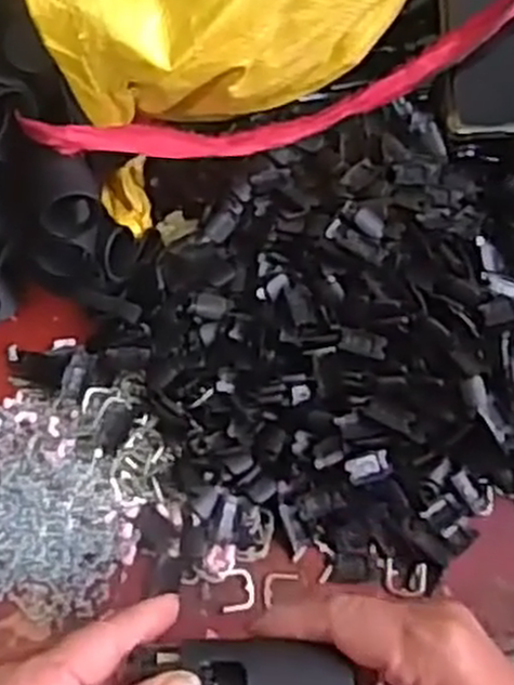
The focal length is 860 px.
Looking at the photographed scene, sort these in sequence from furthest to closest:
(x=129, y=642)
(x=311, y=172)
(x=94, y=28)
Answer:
1. (x=311, y=172)
2. (x=94, y=28)
3. (x=129, y=642)

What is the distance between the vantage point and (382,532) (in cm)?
45.2

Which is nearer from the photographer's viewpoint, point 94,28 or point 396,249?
point 94,28

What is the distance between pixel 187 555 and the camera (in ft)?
1.439

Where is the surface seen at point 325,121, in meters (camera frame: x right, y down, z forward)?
(0.040, -0.130, 0.496)

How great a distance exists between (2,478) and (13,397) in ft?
0.155

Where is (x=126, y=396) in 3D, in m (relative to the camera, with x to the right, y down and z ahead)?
(-0.071, 0.028, 0.457)

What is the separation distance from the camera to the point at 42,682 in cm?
29.0

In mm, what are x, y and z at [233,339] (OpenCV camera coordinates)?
(-14, -3, 465)

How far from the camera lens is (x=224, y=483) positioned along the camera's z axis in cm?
44.4

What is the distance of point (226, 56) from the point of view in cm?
38.7

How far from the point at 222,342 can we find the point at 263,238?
6.3cm

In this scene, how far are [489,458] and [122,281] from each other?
21.9 centimetres

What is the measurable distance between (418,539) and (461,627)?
13.2cm

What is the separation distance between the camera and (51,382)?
18.40 inches

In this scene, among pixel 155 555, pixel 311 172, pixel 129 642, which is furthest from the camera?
pixel 311 172

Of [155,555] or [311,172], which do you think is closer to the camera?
[155,555]

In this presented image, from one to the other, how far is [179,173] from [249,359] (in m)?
0.127

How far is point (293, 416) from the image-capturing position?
1.507ft

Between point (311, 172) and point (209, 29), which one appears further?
point (311, 172)

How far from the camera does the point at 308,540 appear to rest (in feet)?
1.472

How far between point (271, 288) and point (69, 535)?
0.536 feet

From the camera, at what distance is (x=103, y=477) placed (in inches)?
17.28
